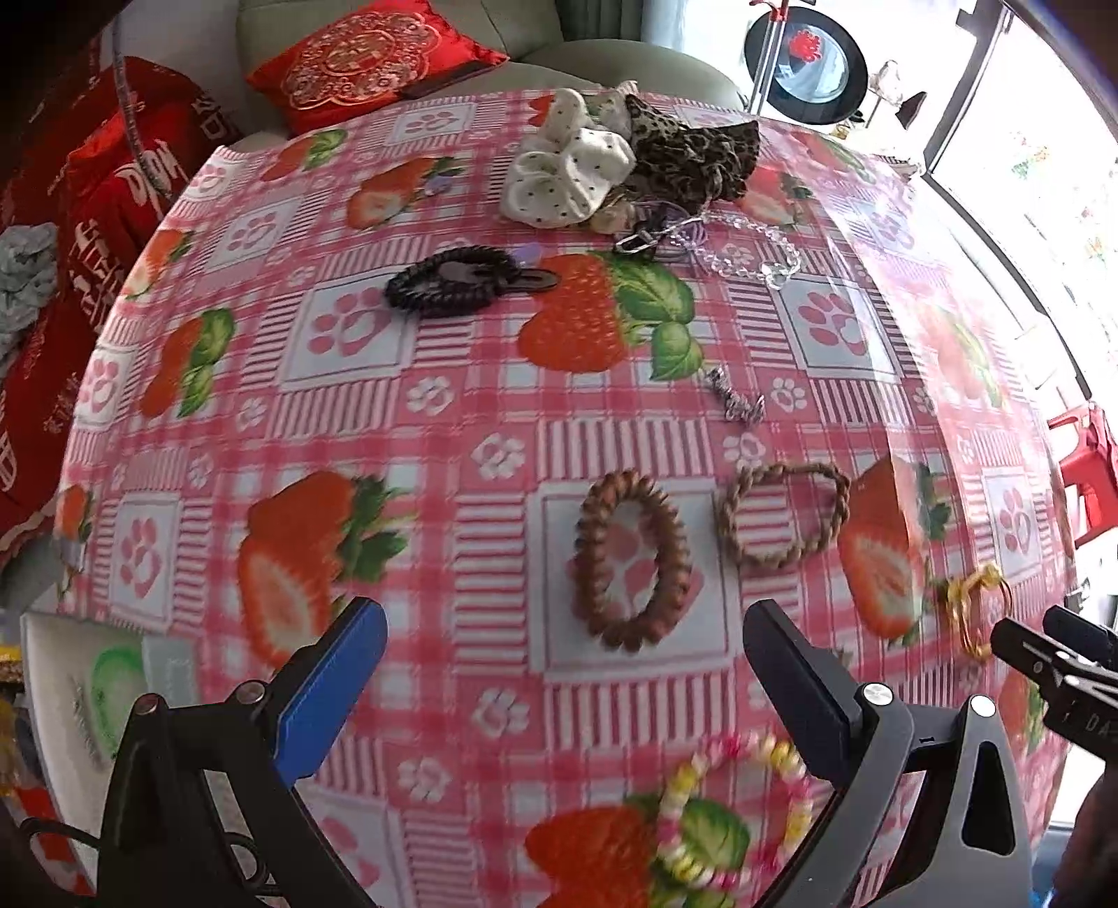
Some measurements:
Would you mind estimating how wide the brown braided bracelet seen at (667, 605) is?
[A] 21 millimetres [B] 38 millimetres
[B]
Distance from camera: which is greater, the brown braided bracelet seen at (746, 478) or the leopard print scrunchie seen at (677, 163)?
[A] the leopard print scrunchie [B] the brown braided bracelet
[A]
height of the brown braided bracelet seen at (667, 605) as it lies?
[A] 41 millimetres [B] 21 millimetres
[B]
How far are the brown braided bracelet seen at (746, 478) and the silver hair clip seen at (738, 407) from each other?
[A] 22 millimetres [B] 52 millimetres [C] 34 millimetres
[C]
